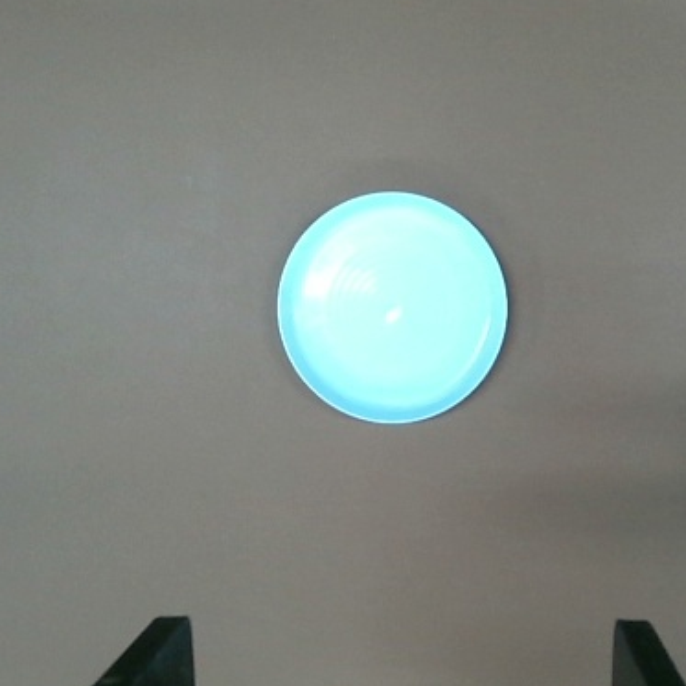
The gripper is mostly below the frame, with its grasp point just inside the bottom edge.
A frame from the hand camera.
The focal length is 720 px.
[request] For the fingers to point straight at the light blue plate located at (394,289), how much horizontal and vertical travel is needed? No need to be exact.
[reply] 3 centimeters to the left and 11 centimeters up, then it's aligned.
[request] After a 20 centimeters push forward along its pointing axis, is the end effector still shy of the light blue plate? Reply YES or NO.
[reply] YES.
